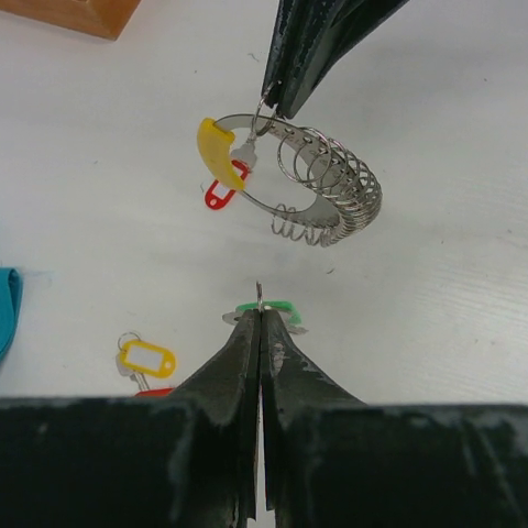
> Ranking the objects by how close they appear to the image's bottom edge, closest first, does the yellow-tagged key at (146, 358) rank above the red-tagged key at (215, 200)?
yes
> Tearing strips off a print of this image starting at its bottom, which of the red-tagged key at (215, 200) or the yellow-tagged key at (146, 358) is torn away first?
the yellow-tagged key
